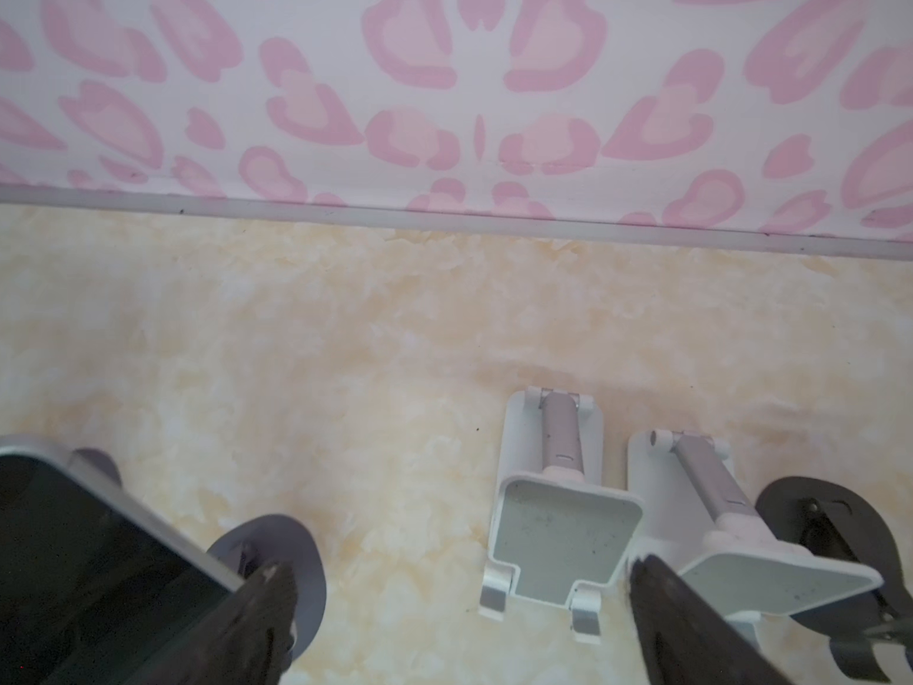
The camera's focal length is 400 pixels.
The side offset from the fingertips to the phone works out to 132 mm left.
The along-axis distance from the fingertips to the phone works out to 19 mm.
